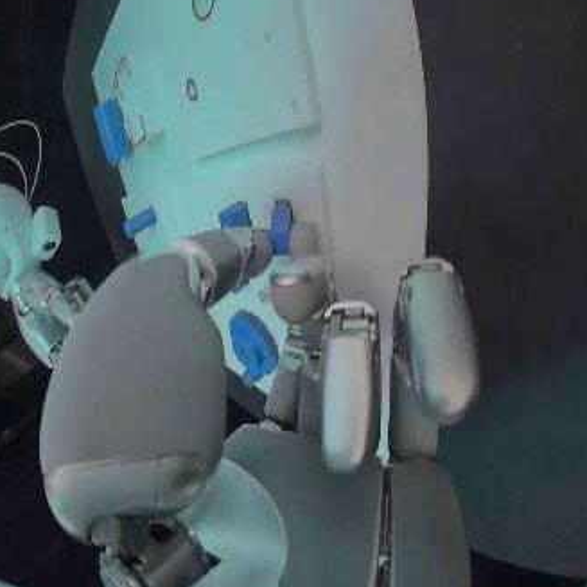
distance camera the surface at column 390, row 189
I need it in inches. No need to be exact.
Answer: 5 inches
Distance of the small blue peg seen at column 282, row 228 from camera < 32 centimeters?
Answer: yes
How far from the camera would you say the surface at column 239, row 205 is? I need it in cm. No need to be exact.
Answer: 16 centimeters
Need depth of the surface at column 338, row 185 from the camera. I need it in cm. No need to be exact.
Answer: 13 centimeters
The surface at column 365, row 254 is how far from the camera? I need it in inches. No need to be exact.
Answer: 6 inches
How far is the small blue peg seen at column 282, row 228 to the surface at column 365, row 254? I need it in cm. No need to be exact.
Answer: 5 centimeters
